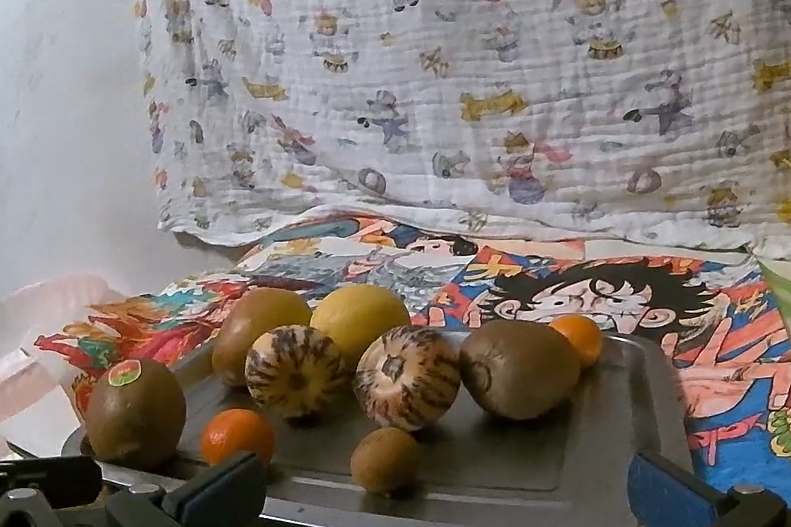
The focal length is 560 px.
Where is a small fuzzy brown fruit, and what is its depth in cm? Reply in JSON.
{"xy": [384, 459], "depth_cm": 22.1}
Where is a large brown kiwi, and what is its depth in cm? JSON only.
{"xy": [137, 414], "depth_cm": 23.1}
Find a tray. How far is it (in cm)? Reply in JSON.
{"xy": [501, 480], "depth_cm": 23.3}
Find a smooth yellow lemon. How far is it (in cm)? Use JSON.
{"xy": [360, 318], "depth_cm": 32.4}
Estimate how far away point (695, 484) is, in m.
0.098
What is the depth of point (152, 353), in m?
0.391
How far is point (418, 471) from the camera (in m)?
0.244
